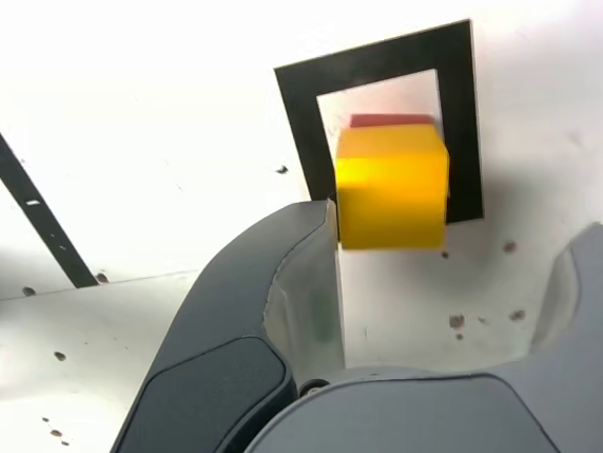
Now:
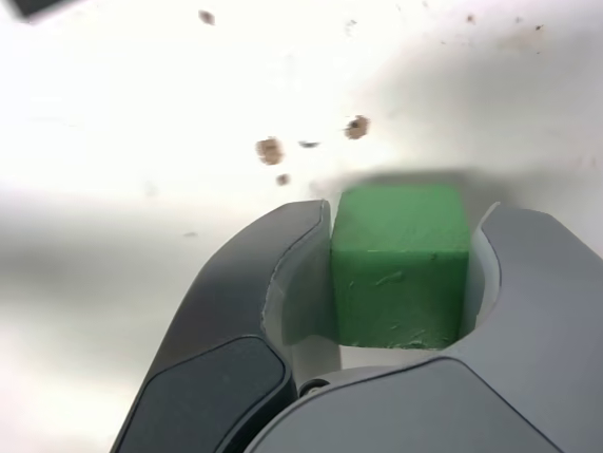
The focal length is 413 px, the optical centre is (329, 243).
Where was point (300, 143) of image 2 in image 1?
[479, 320]
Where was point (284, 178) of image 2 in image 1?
[460, 337]
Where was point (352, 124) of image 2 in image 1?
[515, 313]
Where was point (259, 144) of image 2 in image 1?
[452, 318]
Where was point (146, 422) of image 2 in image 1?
on the gripper
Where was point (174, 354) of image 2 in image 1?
on the gripper
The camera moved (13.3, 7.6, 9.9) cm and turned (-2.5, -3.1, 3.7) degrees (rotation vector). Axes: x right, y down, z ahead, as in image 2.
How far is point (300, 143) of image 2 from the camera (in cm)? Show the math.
In image 1: (479, 320)
Lens distortion: small
With the camera's turn undone = (479, 320) rotated by (2.5, 3.1, -3.7) degrees = (508, 292)
Disparity in x = 508 - 300 = 208 px
Pixels from centre = 508 - 329 = 179 px
Depth = (focal length * move right - pixels from centre * move ahead) / disparity = (413 * 13.3 - 179 * 9.9) / 208 = (5492.9 - 1772.1) / 208 = 3720.8 / 208 = 17.9 cm
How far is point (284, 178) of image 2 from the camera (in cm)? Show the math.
In image 1: (460, 337)
Lens distortion: small
With the camera's turn undone = (460, 337) rotated by (2.5, 3.1, -3.7) degrees = (489, 310)
Disparity in x = 489 - 284 = 205 px
Pixels from centre = 489 - 329 = 160 px
Depth = (focal length * move right - pixels from centre * move ahead) / disparity = (413 * 13.3 - 160 * 9.9) / 205 = (5492.9 - 1584) / 205 = 3908.9 / 205 = 19.1 cm
